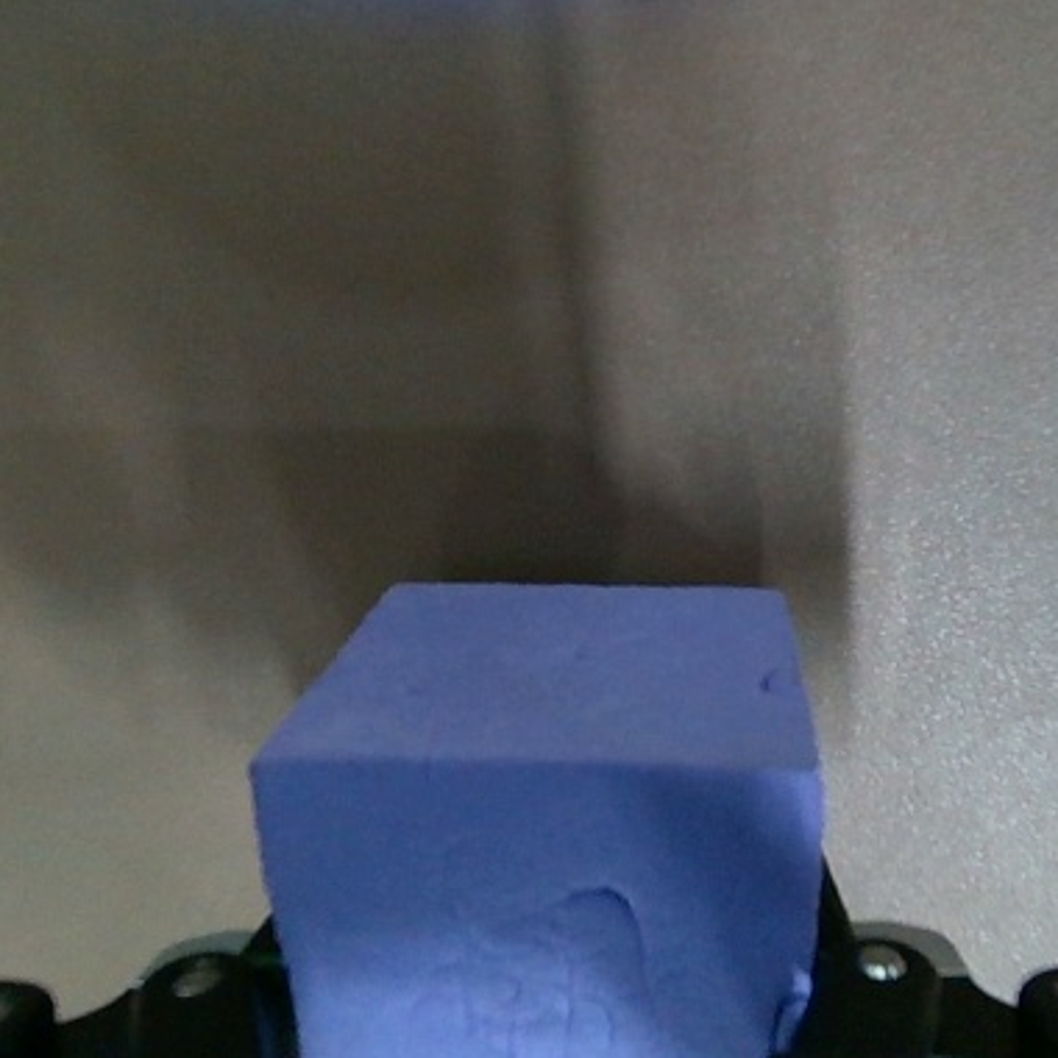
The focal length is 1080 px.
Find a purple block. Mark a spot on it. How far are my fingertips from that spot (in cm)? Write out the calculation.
Where the fingertips would meet: pixel (575, 858), depth ≈ 16.4 cm
Purple block: pixel (538, 803), depth ≈ 10.5 cm
Forward = object depth − fingertip depth = 10.5 − 16.4 = -5.9 cm
Right of the fingertips ≈ 0.0 cm
Down from the fingertips ≈ -2.7 cm
Total distance = √(forward² + right² + down²) = √((-5.9)² + 0.0² + (-2.7)²) = 6.5 cm
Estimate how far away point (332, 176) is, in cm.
16.2
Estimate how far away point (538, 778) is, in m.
0.105
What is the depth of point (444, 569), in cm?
17.2
